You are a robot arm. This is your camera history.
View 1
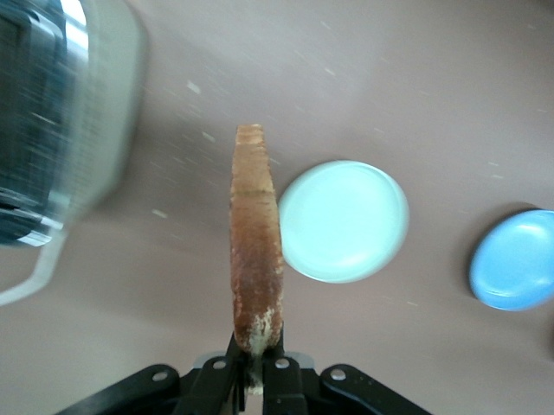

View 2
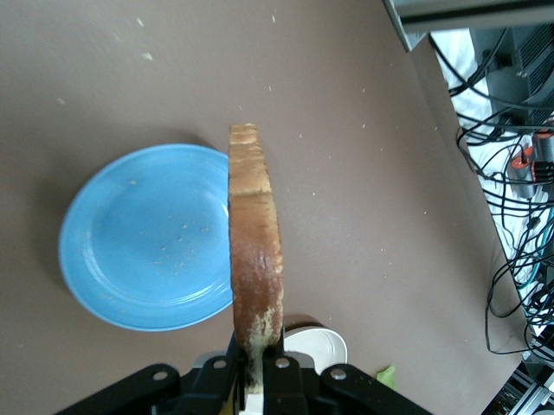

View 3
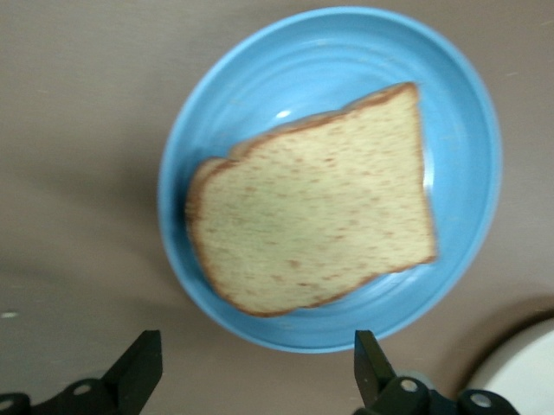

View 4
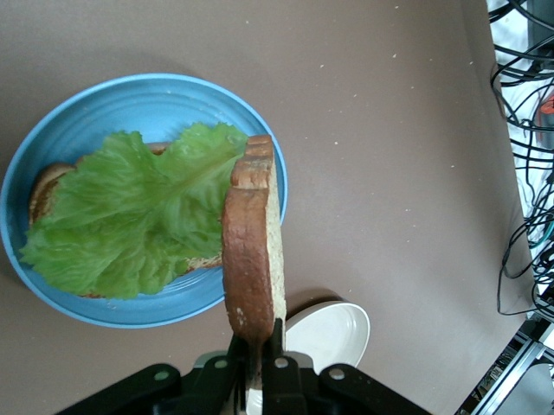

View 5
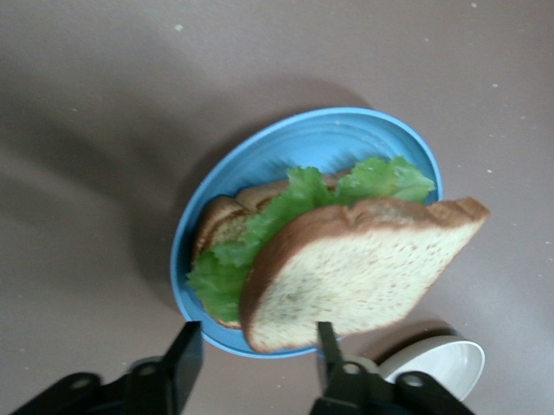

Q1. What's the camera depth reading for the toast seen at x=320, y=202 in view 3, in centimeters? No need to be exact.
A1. 18cm.

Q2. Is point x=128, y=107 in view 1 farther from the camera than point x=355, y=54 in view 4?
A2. Yes.

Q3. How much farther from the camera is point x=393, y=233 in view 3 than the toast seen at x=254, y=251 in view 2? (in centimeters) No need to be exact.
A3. 8cm.

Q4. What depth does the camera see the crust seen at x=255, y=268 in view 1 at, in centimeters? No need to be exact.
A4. 11cm.

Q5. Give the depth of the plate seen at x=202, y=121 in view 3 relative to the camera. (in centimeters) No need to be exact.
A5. 17cm.

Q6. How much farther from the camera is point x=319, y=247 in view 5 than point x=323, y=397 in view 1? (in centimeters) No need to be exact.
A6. 4cm.

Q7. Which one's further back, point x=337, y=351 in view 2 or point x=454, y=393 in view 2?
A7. Point x=454, y=393 in view 2.

